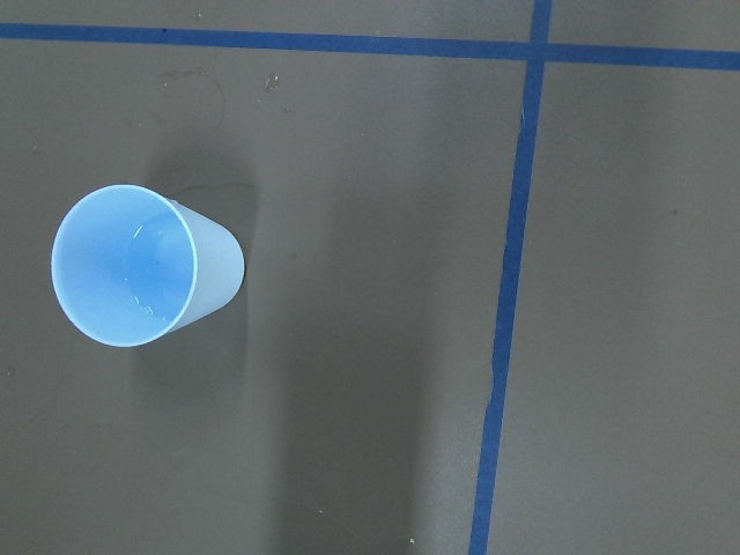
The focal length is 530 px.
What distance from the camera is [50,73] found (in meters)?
0.349

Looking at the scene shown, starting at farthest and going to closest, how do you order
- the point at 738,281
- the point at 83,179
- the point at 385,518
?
the point at 83,179, the point at 385,518, the point at 738,281

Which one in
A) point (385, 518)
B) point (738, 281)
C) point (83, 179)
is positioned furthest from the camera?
point (83, 179)

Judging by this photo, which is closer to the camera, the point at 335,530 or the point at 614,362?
the point at 614,362

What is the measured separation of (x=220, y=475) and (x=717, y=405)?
0.293 m

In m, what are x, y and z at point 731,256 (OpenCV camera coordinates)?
(0.195, -0.010, 0.287)

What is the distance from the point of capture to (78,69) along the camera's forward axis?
1.135 feet

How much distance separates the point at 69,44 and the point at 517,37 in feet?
0.929

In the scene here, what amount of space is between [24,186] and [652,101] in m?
0.392

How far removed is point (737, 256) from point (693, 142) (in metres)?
0.066

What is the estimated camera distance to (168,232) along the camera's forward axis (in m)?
0.322

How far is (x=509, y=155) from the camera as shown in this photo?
0.304 meters

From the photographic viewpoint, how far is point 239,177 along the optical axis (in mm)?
330

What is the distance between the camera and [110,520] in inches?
13.74

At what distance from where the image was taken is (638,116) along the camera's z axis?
11.51 inches

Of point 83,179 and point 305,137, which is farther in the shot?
point 83,179

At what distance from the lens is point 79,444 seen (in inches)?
13.83

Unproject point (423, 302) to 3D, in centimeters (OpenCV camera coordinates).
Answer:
(3.1, 1.6, 31.3)

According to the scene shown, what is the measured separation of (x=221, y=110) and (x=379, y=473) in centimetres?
24.2

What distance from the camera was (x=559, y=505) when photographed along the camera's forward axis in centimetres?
30.4

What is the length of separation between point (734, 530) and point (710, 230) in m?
0.165

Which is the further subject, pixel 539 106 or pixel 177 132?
pixel 177 132

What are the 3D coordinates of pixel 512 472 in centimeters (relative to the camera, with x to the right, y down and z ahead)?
(8.2, 11.4, 30.8)
